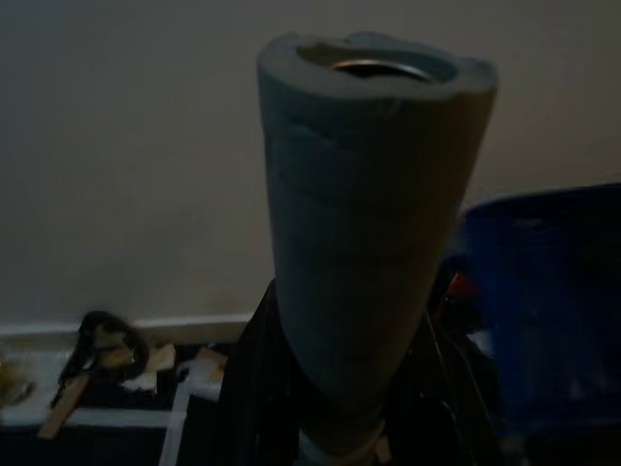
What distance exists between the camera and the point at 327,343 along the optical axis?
0.060 m

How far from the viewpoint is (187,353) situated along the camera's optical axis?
80.6cm

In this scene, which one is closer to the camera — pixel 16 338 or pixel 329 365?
pixel 329 365

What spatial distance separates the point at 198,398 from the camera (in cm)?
74.3

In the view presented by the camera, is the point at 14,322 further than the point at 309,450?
Yes

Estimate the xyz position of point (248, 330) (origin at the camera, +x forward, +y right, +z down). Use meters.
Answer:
(0.071, -0.011, 0.018)

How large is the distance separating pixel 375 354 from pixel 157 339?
834 mm

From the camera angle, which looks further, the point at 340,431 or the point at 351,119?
the point at 340,431

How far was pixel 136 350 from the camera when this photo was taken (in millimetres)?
758

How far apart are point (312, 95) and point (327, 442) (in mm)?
65

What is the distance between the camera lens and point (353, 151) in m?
0.052

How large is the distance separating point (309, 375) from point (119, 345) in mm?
847

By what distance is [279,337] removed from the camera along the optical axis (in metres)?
0.067

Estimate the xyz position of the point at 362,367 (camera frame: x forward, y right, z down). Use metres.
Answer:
(0.063, 0.008, 0.022)

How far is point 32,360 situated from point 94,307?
24.2 cm

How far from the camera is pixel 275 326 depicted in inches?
2.72

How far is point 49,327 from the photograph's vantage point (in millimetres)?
790
